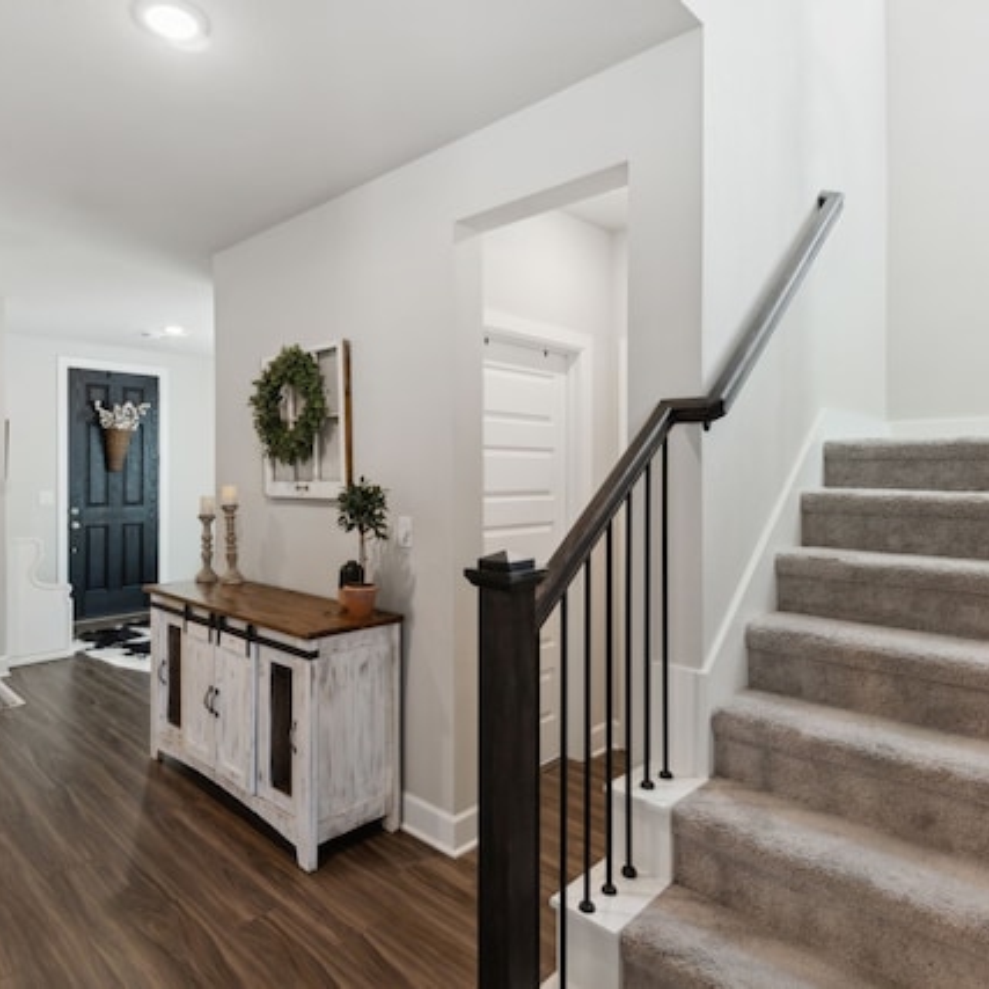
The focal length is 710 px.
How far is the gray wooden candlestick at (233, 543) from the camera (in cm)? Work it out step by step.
Endpoints: (230, 503), (233, 584)
Actual size ≈ 40.4 cm
Size in pixels = √((233 − 230)² + (584 − 503)²) = 81 px
Depth = focal length × actual size / size in pixels = 710 × 40.4 / 81 = 354.1 cm
